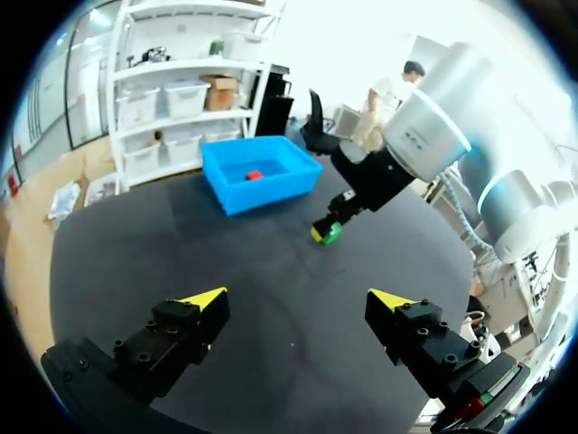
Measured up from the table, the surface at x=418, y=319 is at 8.1 inches.
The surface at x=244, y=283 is 0.0 inches above the table.
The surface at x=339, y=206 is 4.4 inches above the table.
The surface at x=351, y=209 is 4.5 inches above the table.
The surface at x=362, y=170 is 6.6 inches above the table.
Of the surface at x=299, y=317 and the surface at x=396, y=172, the surface at x=299, y=317 is lower.
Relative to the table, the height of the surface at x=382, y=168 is 7.4 inches.
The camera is 10.3 inches above the table.
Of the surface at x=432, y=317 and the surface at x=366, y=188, the surface at x=432, y=317 is higher.
